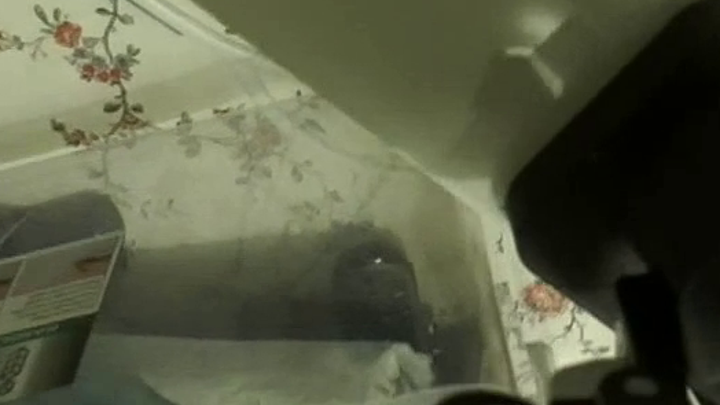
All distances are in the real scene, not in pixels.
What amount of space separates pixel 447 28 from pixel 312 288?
473 millimetres

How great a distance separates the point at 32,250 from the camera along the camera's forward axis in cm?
55.6

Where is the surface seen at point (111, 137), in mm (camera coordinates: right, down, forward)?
(-140, -37, 627)

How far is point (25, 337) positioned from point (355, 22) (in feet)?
1.11

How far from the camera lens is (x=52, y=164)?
0.64 m

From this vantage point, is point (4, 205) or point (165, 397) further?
point (4, 205)

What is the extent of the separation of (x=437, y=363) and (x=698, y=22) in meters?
0.48

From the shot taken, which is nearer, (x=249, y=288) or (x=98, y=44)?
(x=98, y=44)

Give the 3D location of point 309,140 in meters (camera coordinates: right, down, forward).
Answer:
(-0.028, -0.037, 0.628)

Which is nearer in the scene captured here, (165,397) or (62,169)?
(165,397)

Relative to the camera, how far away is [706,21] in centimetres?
17.5

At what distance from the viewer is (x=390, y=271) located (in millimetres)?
661

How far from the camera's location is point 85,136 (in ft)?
2.06

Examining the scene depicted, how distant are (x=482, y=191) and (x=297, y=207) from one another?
1.503 feet

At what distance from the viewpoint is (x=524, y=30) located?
0.19 meters

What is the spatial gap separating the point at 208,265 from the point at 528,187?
0.49 meters

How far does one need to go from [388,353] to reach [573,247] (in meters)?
0.41

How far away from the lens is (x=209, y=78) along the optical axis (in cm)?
60.0

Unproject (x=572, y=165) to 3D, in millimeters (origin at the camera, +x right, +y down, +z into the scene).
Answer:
(40, -7, 185)

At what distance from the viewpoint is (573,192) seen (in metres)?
0.19

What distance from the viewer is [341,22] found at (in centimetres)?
19.1
